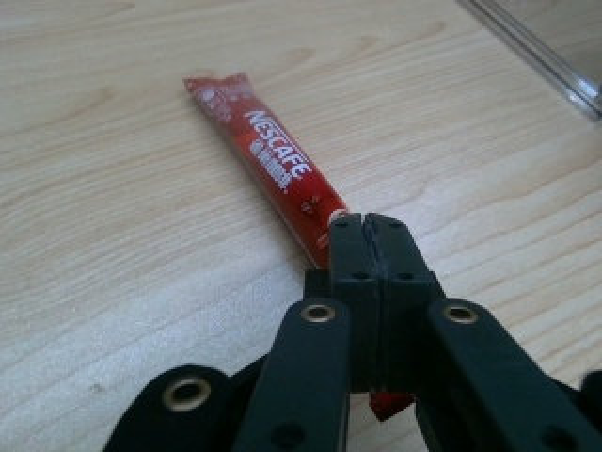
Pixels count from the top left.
What's the depth to the wooden desk located at (66, 189) in centimeters? Reply in plain English.
Depth: 13.8 cm.
Could you work out the distance between the wooden desk located at (66, 189) and the surface at (81, 243) in centimeters? Reply in plain English.
Somewhere around 2.3 cm.
Tell me the distance between the surface at (505, 27) and the surface at (525, 281). In centimeters, please. Reply in plain English.
Roughly 15.7 cm.
which of the surface at (42, 226) and the surface at (311, 106) does the camera see from farther away
Reply in plain English.
The surface at (311, 106) lies farther out.
Is the surface at (81, 243) nearer the camera than the surface at (505, 27) is?
yes
the camera and the surface at (525, 281) less than 20 cm apart?
yes
Does the surface at (81, 196) lie farther from the camera than the surface at (371, 149)?
no
